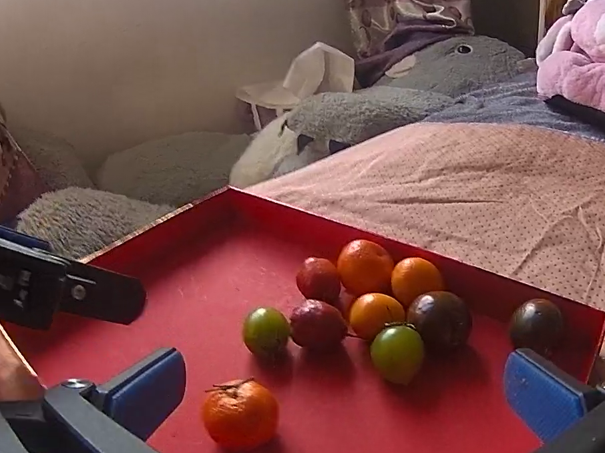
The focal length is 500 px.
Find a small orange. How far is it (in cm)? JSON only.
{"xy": [374, 311], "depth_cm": 29.9}
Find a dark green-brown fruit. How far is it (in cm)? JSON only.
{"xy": [441, 317], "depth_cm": 28.6}
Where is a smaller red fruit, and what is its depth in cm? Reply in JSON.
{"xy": [319, 280], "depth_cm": 33.3}
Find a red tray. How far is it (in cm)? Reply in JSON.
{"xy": [226, 256], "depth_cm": 39.8}
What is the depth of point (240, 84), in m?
1.390
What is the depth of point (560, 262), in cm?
36.6
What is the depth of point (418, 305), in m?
0.295
